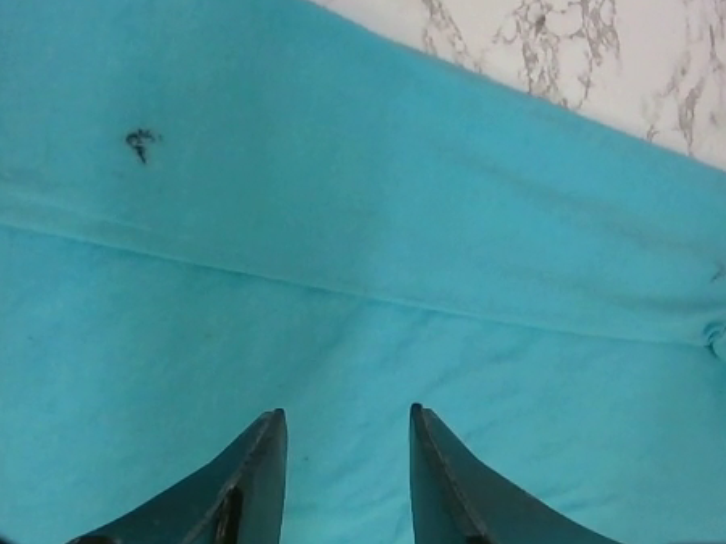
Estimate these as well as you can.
finger-to-cloth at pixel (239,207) gap ... 135 mm
